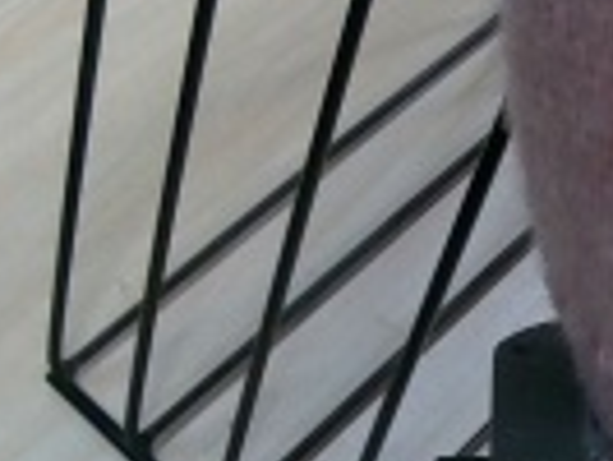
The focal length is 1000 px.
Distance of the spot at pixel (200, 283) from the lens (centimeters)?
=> 29.7 centimeters
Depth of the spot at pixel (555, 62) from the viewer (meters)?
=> 0.071 meters
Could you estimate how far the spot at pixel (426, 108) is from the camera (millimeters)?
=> 323 millimeters
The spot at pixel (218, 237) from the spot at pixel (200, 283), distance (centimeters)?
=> 1.4 centimeters
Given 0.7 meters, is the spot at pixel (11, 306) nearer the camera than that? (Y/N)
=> Y
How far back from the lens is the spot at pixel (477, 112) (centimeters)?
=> 32.0 centimeters
